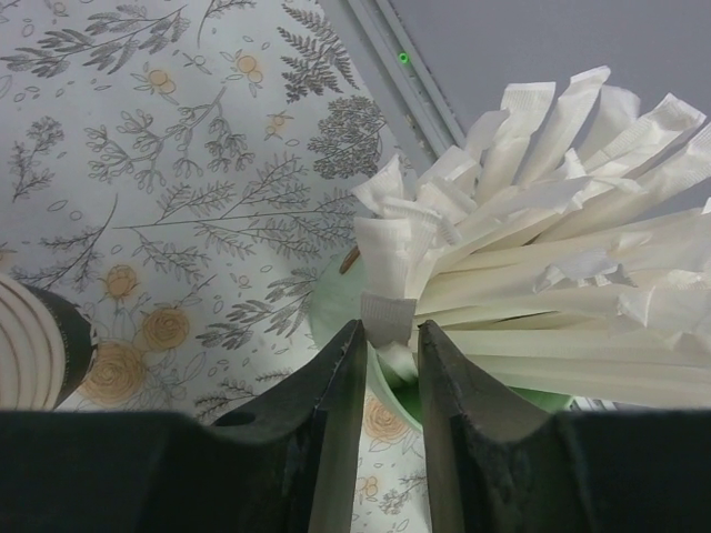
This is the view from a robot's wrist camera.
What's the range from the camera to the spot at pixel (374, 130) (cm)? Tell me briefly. Approximately 35.5 cm.
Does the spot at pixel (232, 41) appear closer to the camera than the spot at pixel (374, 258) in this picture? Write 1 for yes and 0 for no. 0
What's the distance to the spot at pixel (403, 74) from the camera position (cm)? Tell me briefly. That's 37.7 cm.
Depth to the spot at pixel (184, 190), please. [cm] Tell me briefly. The depth is 32.3 cm.
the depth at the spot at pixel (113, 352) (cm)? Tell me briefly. Estimated at 30.6 cm.
